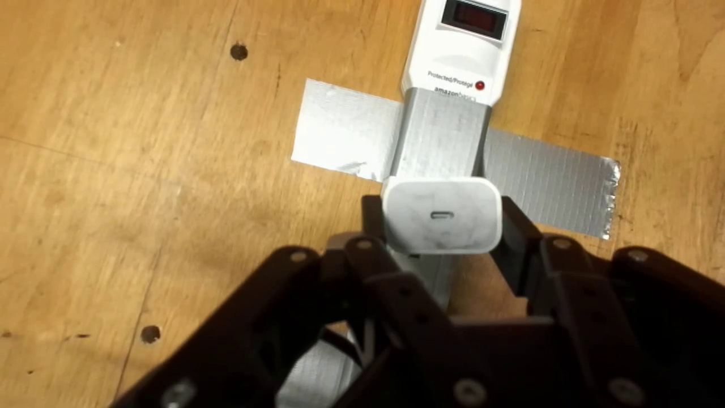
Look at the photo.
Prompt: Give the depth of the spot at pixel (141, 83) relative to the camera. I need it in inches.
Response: Roughly 9.0 inches.

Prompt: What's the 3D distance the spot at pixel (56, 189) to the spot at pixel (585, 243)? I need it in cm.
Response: They're about 29.5 centimetres apart.

